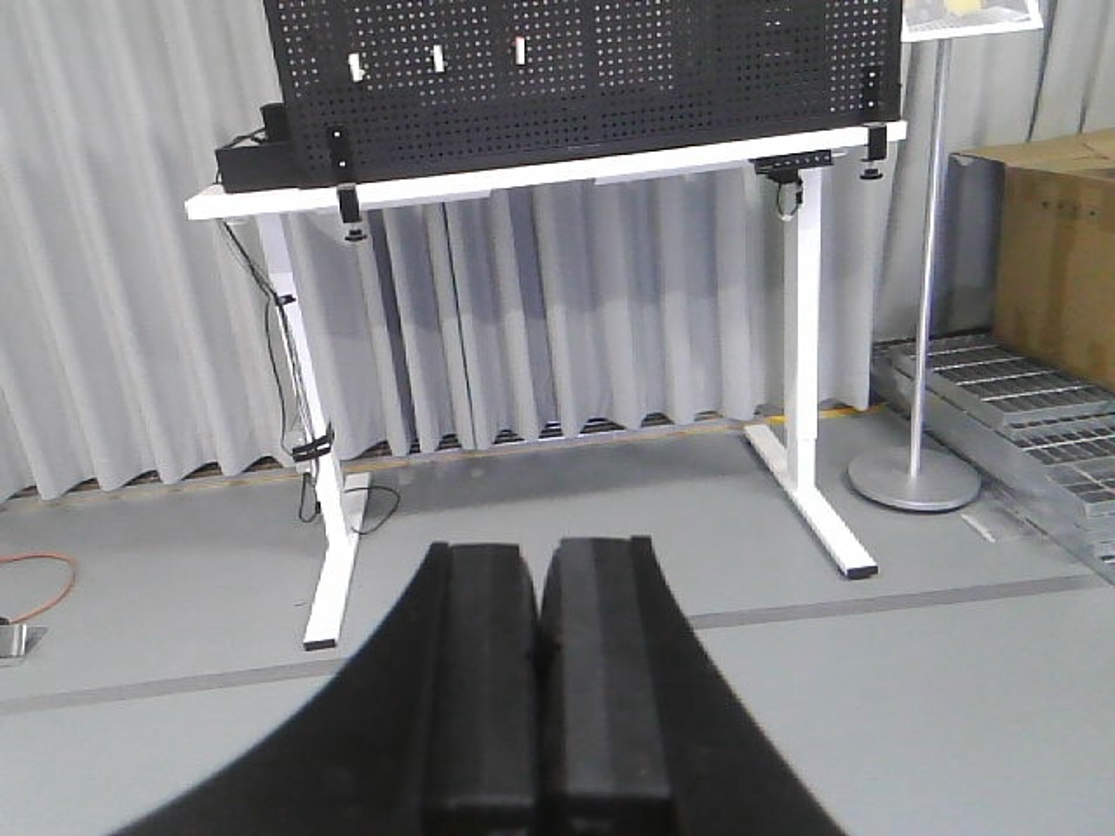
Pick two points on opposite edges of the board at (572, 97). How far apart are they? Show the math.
Actual span ~ 98.0 cm
Opposite edges: (283, 97), (899, 97)
Apparent span = 899 - 283 = 616 px
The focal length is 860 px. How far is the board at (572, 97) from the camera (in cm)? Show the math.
Depth = focal length * actual span / apparent span = 860 * 98.0 / 616 = 136.8 cm
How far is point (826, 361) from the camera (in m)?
2.310
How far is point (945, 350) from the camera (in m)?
2.180
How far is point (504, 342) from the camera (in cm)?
220.8
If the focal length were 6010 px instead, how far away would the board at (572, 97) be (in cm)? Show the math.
Depth = focal length * actual span / apparent span = 6010 * 98.0 / 616 = 956.1 cm
